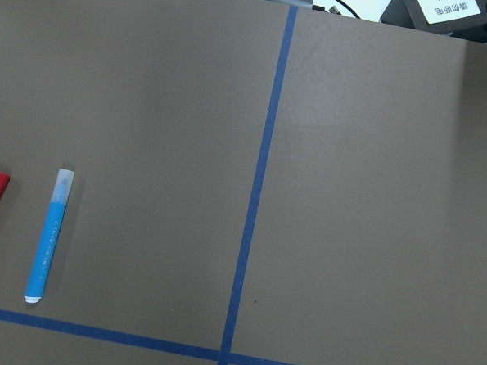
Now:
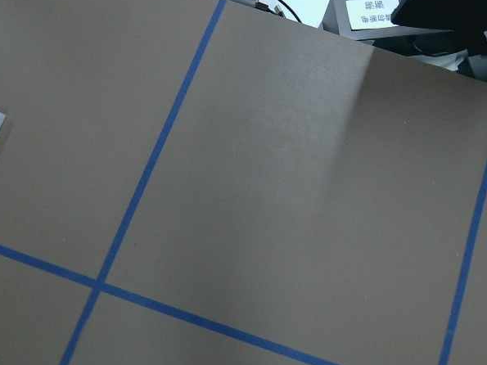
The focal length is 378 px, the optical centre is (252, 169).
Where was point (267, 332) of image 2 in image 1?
out of view
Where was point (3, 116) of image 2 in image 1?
[72, 174]
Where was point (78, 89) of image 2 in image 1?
[152, 131]
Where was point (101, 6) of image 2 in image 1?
[159, 32]
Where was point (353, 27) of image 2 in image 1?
[429, 21]
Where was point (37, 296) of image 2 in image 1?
out of view
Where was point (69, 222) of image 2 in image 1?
[174, 287]
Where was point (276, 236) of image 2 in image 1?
[407, 266]
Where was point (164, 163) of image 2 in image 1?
[267, 202]
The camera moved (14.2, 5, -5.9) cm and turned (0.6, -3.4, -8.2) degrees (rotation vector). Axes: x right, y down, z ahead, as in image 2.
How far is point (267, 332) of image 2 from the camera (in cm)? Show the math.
In image 1: out of view, so can't triangulate
Depth by eye ~ 42.6 cm
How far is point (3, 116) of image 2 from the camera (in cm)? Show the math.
In image 1: (72, 174)
Lens distortion: small
Corrected for the turn = (72, 174) rotated by (-0.6, 3.4, 8.2) degrees = (100, 154)
Disparity in x = 100 - 3 = 97 px
Pixels from centre = 100 - 252 = -152 px
Depth = (focal length * move right - pixels from centre * move ahead) / disparity = (378 * 14.2 - (-152) * (-5.9)) / 97 = (5367.6 - 896.8) / 97 = 4470.8 / 97 = 46.1 cm
